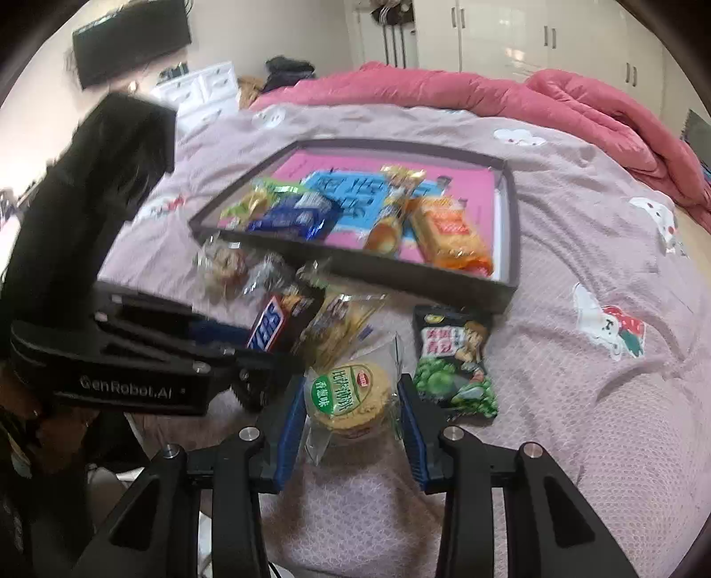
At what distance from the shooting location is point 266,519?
108 mm

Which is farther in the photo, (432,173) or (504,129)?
(504,129)

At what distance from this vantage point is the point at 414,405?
0.299 ft

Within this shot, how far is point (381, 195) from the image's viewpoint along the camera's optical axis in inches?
10.56

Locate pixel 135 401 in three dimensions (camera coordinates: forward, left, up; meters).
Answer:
(0.062, 0.068, -0.028)

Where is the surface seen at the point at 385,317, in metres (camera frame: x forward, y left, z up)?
(0.179, -0.022, -0.004)

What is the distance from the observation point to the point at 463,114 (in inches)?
16.16

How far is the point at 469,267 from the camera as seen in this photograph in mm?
171

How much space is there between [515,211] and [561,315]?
0.324 feet

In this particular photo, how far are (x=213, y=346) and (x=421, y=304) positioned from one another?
0.126 m

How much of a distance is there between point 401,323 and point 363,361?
0.222 ft

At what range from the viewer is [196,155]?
0.449 metres

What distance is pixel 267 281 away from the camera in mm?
185

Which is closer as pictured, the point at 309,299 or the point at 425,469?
the point at 425,469

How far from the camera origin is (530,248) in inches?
8.00

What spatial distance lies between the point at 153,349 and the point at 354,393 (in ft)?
0.256

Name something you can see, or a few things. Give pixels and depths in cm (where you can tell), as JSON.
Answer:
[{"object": "red quilt", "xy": [489, 94]}, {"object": "tray", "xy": [391, 278], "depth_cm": 18.0}, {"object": "green pea bag", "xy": [453, 360], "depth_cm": 13.6}, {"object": "green label", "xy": [349, 398], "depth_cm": 10.0}]
